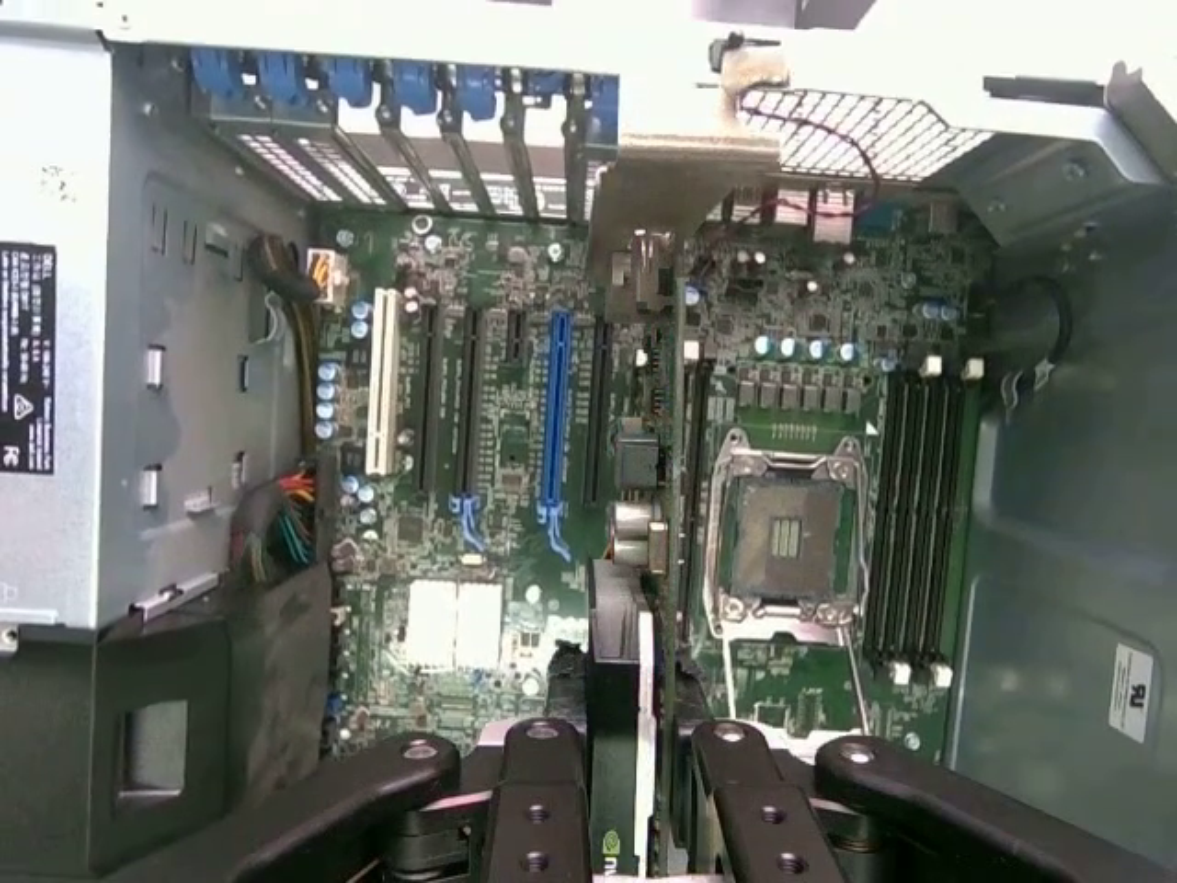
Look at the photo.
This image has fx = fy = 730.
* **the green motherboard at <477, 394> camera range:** 340 millimetres
